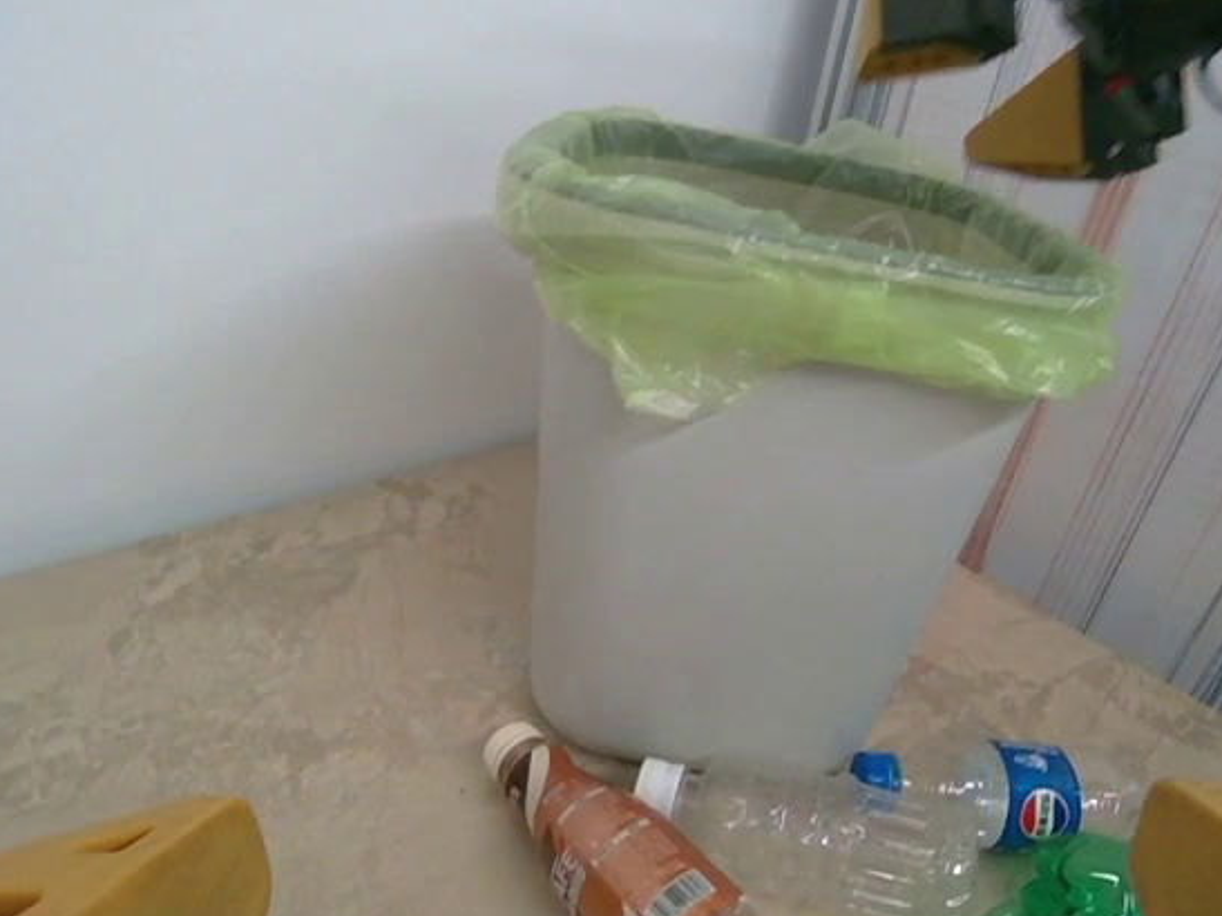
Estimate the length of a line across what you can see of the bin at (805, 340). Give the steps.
Real size ≈ 35.0 cm
Edges: (768, 756), (817, 146)
Apparent size = sqrt((817 - 768)^2 + (756 - 146)^2) = 612 px
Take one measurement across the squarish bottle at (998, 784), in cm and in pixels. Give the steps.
Real size ≈ 5.4 cm
Edges: (993, 848), (1002, 741)
Apparent size = sqrt((1002 - 993)^2 + (848 - 741)^2) = 107 px
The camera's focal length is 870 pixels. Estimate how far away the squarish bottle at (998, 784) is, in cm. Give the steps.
Depth = focal length * real size / apparent size = 870 * 5.4 / 107 = 43.9 cm
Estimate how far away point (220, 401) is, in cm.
59.3
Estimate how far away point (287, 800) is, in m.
0.426
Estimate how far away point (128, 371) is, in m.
0.544
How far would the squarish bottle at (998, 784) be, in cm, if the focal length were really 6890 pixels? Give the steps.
Depth = focal length * real size / apparent size = 6890 * 5.4 / 107 = 347.7 cm
